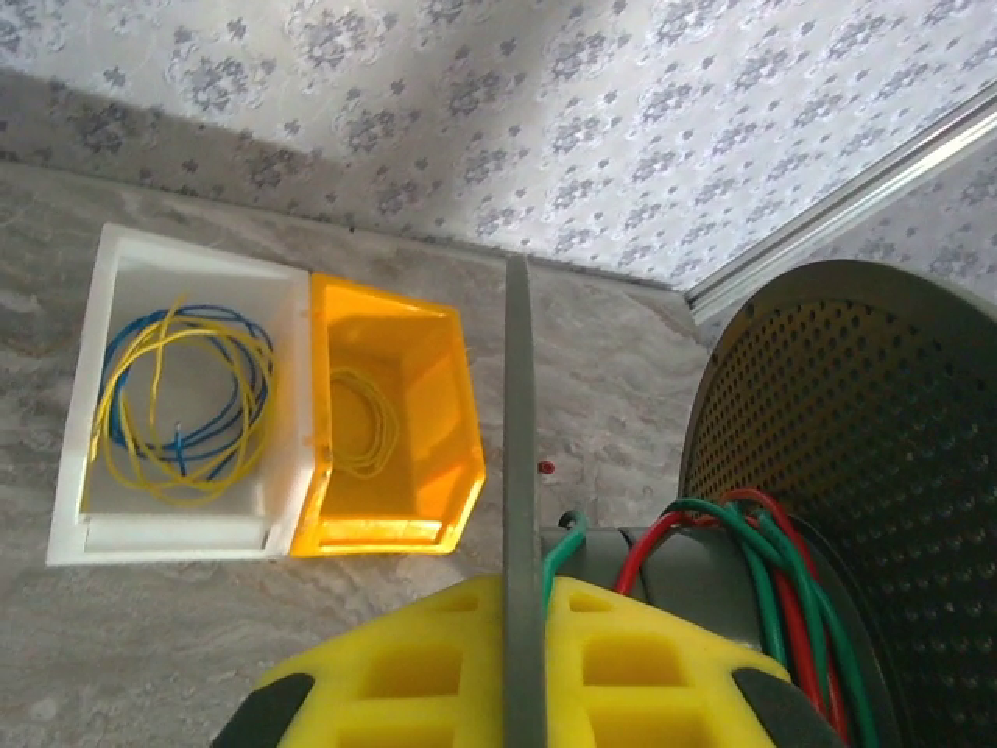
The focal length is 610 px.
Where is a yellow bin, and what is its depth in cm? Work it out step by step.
Pixel: (424, 485)
Edge pixels: (384, 552), (405, 298)
Apparent size = √((405 − 384)² + (552 − 298)²) = 255 px
Actual size ≈ 18.3 cm
Distance = focal length × actual size ÷ apparent size = 610 × 18.3 ÷ 255 = 43.8 cm
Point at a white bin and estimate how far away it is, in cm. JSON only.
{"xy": [78, 469], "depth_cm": 29.1}
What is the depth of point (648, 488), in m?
0.654
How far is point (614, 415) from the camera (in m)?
0.675
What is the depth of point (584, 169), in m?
0.609
